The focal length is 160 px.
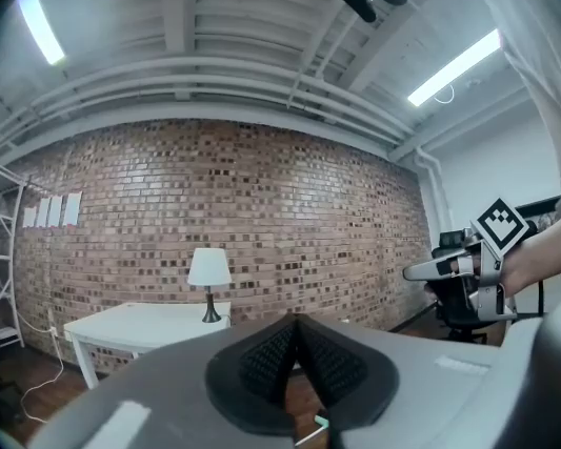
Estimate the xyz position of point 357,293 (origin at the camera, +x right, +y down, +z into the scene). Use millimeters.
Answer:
(758, 688, 1371)

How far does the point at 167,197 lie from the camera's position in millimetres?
1109

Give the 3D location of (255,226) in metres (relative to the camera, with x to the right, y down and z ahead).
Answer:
(-0.201, 0.016, 1.250)

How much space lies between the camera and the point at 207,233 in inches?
44.83

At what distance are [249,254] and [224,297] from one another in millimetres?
367

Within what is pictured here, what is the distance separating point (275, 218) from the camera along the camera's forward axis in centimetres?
131.1

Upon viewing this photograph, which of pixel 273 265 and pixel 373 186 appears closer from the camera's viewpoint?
pixel 273 265

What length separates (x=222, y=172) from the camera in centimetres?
127.1

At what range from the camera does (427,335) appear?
1.113 meters

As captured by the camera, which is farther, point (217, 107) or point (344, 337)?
point (217, 107)

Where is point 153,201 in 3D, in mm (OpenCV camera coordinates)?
(-994, -192, 1068)

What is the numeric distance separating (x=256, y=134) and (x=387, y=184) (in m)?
1.776

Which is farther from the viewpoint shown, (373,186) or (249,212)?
(373,186)

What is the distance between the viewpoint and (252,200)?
129.0cm

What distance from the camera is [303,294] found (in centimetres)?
122.9

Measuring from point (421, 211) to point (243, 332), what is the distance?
3062mm

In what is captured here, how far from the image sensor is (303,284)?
4.101ft

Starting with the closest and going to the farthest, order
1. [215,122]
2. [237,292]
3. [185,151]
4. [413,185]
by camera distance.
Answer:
1. [237,292]
2. [185,151]
3. [215,122]
4. [413,185]

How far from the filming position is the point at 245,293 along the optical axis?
1112 mm

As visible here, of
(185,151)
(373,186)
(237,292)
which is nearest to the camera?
(237,292)

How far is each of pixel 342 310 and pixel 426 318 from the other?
5.361 feet

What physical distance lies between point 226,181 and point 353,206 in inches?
49.67

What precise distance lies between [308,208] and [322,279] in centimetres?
64.8
